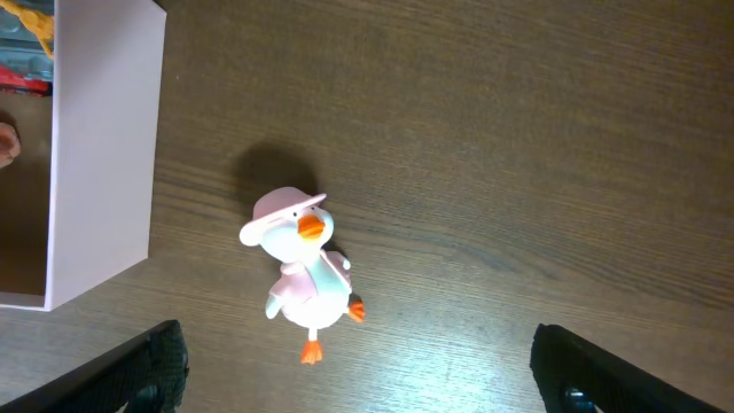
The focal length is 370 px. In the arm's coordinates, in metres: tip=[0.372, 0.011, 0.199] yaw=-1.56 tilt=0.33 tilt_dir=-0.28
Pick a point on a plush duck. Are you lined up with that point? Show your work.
Plush duck: at (289, 227)
Where the gripper would land: (339, 220)
Error right in the picture ≈ -0.034 m
Error up in the picture ≈ 0.003 m
Picture right, in the arm's axes = (cos(yaw), sin(yaw)) = (cos(-1.56), sin(-1.56)) = (0.011, -1.000)
Picture up, in the arm's axes = (-sin(yaw), cos(yaw)) = (1.000, 0.011)
Move = error right × picture right + error up × picture up = -0.034 × (0.011, -1.000) + 0.003 × (1.000, 0.011) = (0.003, 0.034) m
Target = tip + move = (0.372, 0.011) + (0.003, 0.034) = (0.375, 0.045) m
Length of the move = √(0.003² + 0.034²) = 0.034 m
Lined up (within 0.02 m)? 0.034 ≥ 0.02, so no
